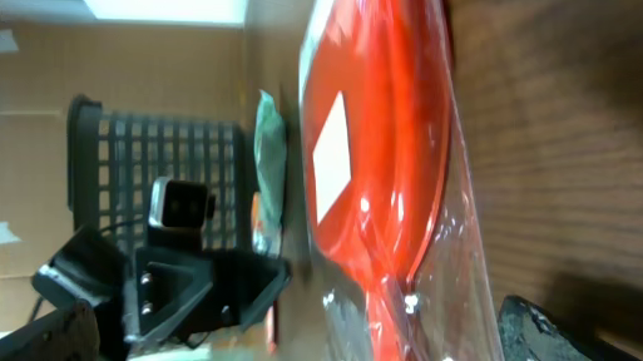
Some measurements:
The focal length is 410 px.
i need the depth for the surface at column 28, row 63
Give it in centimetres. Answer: Approx. 94.1 cm
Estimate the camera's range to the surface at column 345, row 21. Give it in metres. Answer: Approx. 0.205 m
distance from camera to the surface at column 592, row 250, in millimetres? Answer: Approx. 83 mm
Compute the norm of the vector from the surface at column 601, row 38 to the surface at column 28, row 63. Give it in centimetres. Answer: Approx. 118.7 cm
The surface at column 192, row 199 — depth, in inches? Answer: Approx. 13.7 in
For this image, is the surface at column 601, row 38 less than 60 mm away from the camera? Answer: Nope
